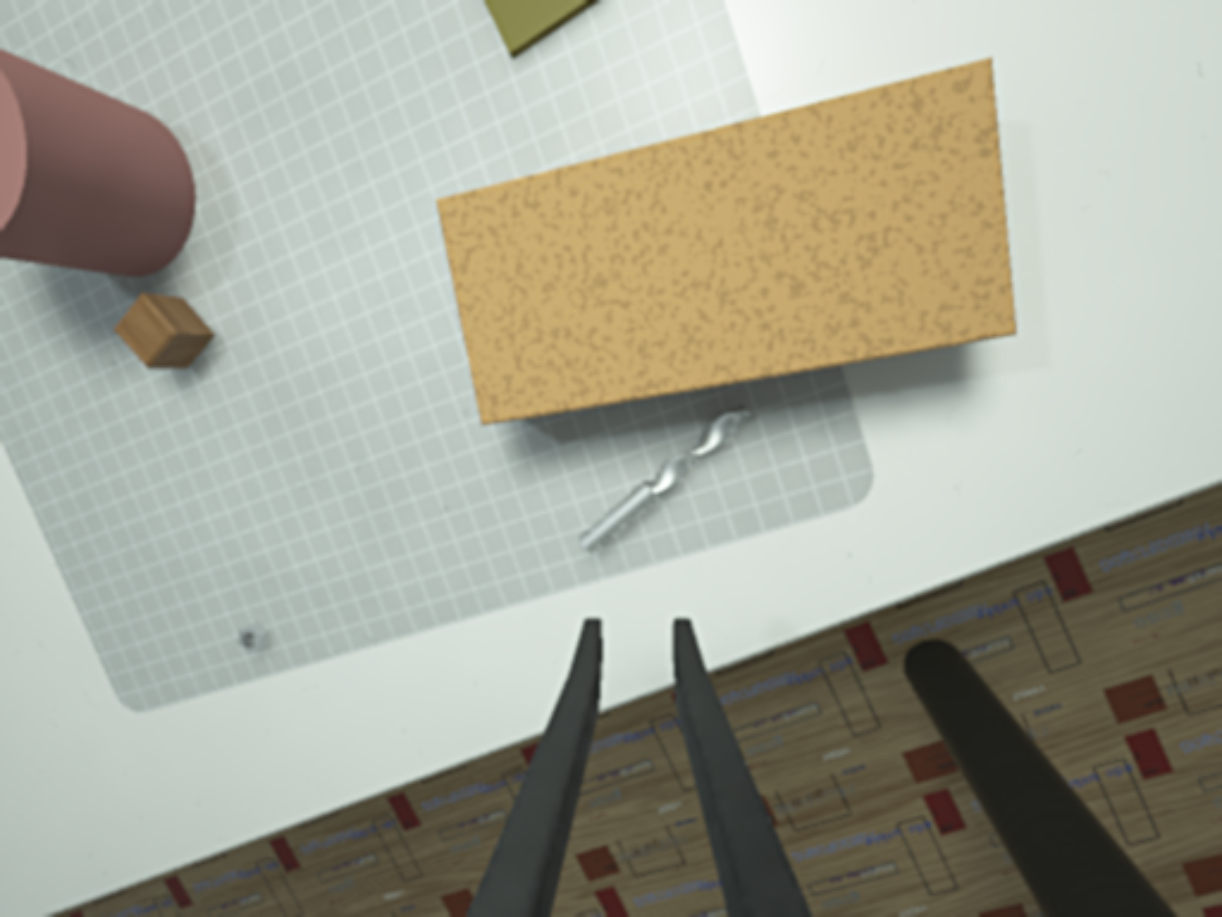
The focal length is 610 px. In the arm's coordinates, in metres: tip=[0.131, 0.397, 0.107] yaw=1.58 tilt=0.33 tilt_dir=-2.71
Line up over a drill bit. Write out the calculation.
Drill bit: at (659, 483)
Spot straight below the gripper: (667, 541)
Error right in the picture ≈ -0.002 m
Error up in the picture ≈ 0.021 m
Picture right, in the arm's axes = (cos(yaw), sin(yaw)) = (cos(1.58), sin(1.58)) = (-0.009, 1.000)
Picture up, in the arm's axes = (-sin(yaw), cos(yaw)) = (-1.000, -0.009)
Move = error right × picture right + error up × picture up = -0.002 × (-0.009, 1.000) + 0.021 × (-1.000, -0.009) = (-0.021, -0.002) m
Target = tip + move = (0.131, 0.397) + (-0.021, -0.002) = (0.110, 0.395) m
Distance to move = √((-0.021)² + (-0.002)²) = 0.021 m
Already lined up (within 0.02 m)? 0.021 ≥ 0.02, so no
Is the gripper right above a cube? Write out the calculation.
Cube: at (163, 330)
Spot straight below the gripper: (667, 541)
Error right in the picture ≈ -0.169 m
Error up in the picture ≈ 0.074 m
Picture right, in the arm's axes = (cos(yaw), sin(yaw)) = (cos(1.58), sin(1.58)) = (-0.009, 1.000)
Picture up, in the arm's axes = (-sin(yaw), cos(yaw)) = (-1.000, -0.009)
Move = error right × picture right + error up × picture up = -0.169 × (-0.009, 1.000) + 0.074 × (-1.000, -0.009) = (-0.072, -0.170) m
Target = tip + move = (0.131, 0.397) + (-0.072, -0.170) = (0.059, 0.227) m
Distance to move = √((-0.072)² + (-0.170)²) = 0.185 m
Lined up (within 0.02 m)? 0.185 ≥ 0.02, so no
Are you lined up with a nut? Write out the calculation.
Nut: at (258, 634)
Spot straight below the gripper: (667, 541)
Error right in the picture ≈ -0.158 m
Error up in the picture ≈ -0.042 m
Picture right, in the arm's axes = (cos(yaw), sin(yaw)) = (cos(1.58), sin(1.58)) = (-0.009, 1.000)
Picture up, in the arm's axes = (-sin(yaw), cos(yaw)) = (-1.000, -0.009)
Move = error right × picture right + error up × picture up = -0.158 × (-0.009, 1.000) + (-0.042) × (-1.000, -0.009) = (0.043, -0.158) m
Target = tip + move = (0.131, 0.397) + (0.043, -0.158) = (0.174, 0.239) m
Distance to move = √(0.043² + (-0.158)²) = 0.164 m
Lined up (within 0.02 m)? 0.164 ≥ 0.02, so no
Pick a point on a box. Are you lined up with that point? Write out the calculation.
Box: at (738, 251)
Spot straight below the gripper: (667, 541)
Error right in the picture ≈ 0.021 m
Error up in the picture ≈ 0.088 m
Picture right, in the arm's axes = (cos(yaw), sin(yaw)) = (cos(1.58), sin(1.58)) = (-0.009, 1.000)
Picture up, in the arm's axes = (-sin(yaw), cos(yaw)) = (-1.000, -0.009)
Move = error right × picture right + error up × picture up = 0.021 × (-0.009, 1.000) + 0.088 × (-1.000, -0.009) = (-0.088, 0.020) m
Target = tip + move = (0.131, 0.397) + (-0.088, 0.020) = (0.043, 0.417) m
Distance to move = √((-0.088)² + 0.020²) = 0.090 m
Lined up (within 0.02 m)? 0.090 ≥ 0.02, so no
